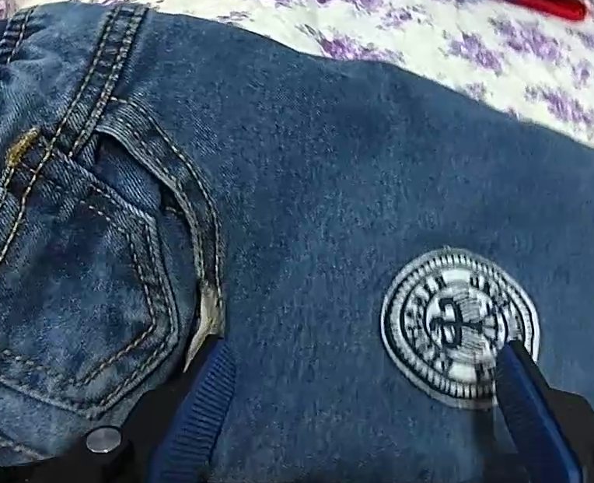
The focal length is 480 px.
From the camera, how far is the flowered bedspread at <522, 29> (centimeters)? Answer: 34.9cm.
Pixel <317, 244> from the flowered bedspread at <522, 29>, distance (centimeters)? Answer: 34.0cm.
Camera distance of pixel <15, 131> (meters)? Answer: 0.099m.
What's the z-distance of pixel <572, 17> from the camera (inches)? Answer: 15.4in.
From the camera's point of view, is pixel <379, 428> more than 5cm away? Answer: Yes.
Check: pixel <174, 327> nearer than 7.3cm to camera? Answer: No.
